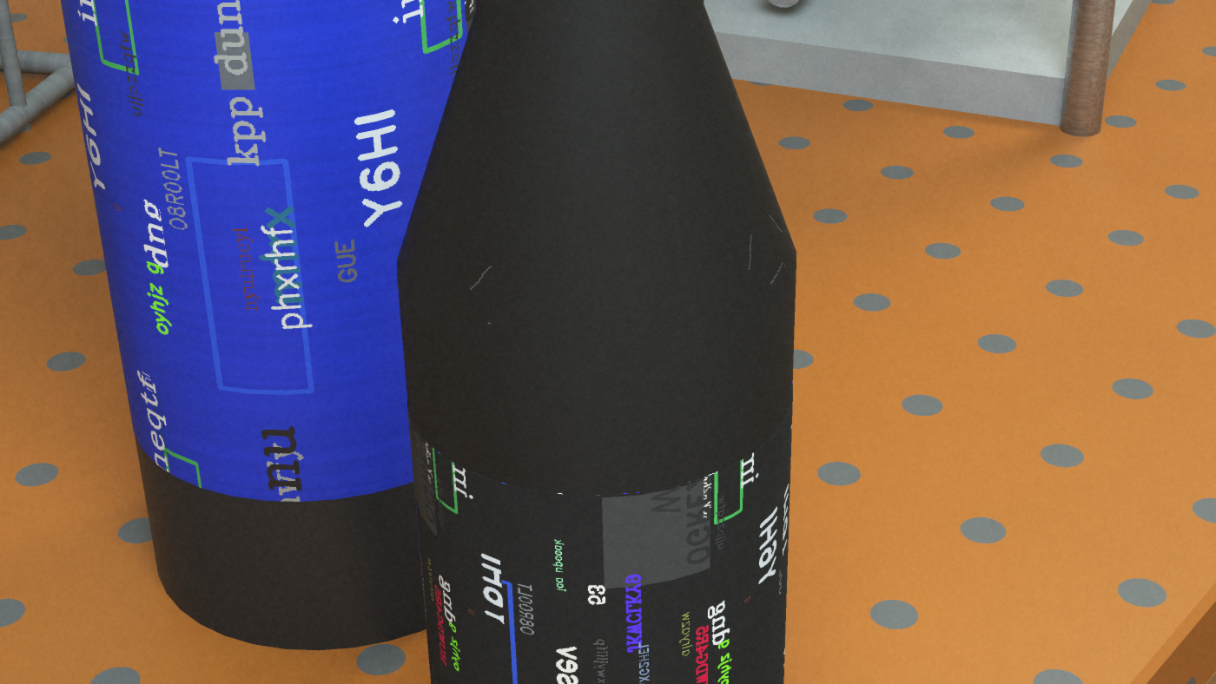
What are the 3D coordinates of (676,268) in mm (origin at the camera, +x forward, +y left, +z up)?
(264, -9, 10)

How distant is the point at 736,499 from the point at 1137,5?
0.514 m

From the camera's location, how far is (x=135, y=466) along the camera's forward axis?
0.494 meters

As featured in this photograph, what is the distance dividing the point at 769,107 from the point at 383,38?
13.40 inches

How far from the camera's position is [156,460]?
0.421 m

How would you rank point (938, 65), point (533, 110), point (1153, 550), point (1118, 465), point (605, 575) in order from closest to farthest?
point (533, 110) → point (605, 575) → point (1153, 550) → point (1118, 465) → point (938, 65)

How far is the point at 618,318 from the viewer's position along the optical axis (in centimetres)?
26.3

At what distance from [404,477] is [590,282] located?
0.160 m

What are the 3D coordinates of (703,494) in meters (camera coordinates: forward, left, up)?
(0.280, -0.014, -0.022)

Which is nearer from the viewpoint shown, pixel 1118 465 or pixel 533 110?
pixel 533 110

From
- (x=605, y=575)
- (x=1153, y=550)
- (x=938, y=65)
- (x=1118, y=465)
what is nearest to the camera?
(x=605, y=575)

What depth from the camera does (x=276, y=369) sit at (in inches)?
15.43

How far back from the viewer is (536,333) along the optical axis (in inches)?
10.41

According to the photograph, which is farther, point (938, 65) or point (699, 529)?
point (938, 65)

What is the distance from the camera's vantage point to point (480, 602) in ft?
0.960

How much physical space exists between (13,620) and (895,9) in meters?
0.417

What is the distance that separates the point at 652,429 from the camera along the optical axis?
27.1 cm

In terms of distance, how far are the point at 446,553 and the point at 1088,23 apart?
1.365 ft

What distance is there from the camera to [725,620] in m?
0.294

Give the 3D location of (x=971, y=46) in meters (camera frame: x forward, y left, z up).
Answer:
(0.688, -0.130, 0.106)

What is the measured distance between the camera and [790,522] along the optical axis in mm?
466

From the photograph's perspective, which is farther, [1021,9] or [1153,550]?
[1021,9]

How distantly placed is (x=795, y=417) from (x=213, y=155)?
195 millimetres
